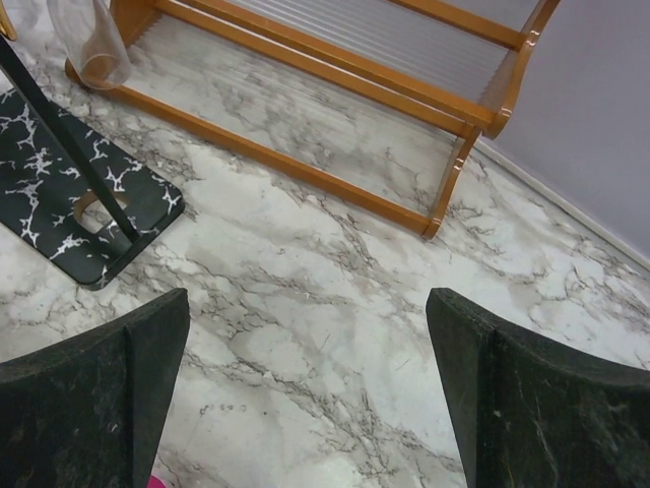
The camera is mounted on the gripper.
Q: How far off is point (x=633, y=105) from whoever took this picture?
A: approximately 422 mm
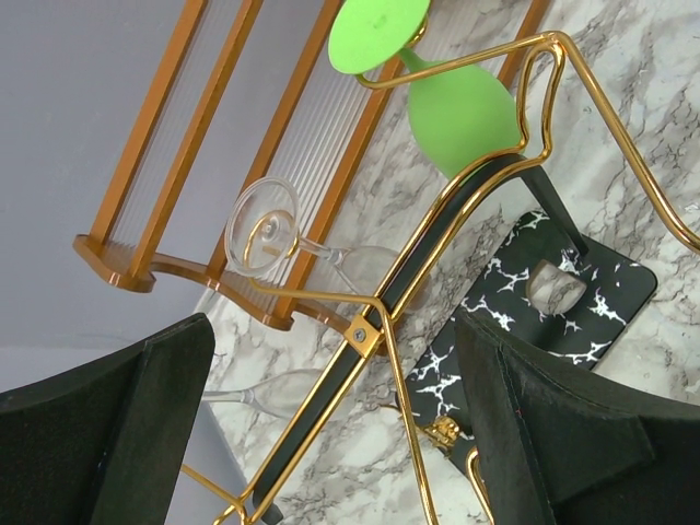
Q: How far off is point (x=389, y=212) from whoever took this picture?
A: approximately 568 mm
